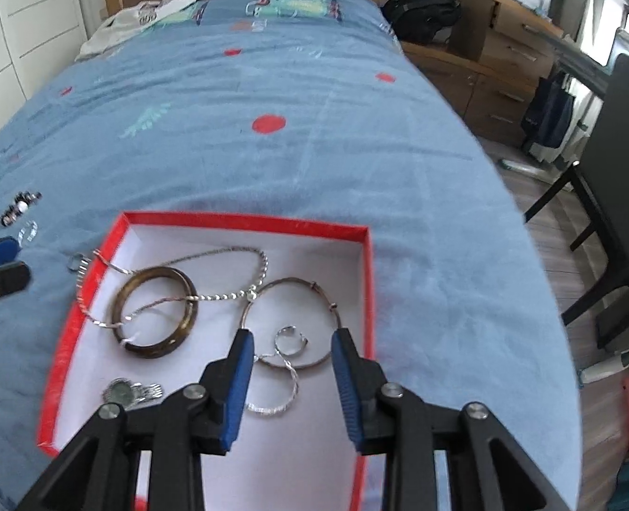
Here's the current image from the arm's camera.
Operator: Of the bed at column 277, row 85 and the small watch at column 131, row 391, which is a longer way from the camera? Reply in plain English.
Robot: The bed is further.
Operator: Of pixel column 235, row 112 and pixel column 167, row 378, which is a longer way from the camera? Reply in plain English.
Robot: Pixel column 235, row 112 is further.
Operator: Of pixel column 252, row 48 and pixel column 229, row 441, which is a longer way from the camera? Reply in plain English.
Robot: Pixel column 252, row 48 is further.
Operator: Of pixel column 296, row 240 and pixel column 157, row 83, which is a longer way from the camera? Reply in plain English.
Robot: Pixel column 157, row 83 is further.
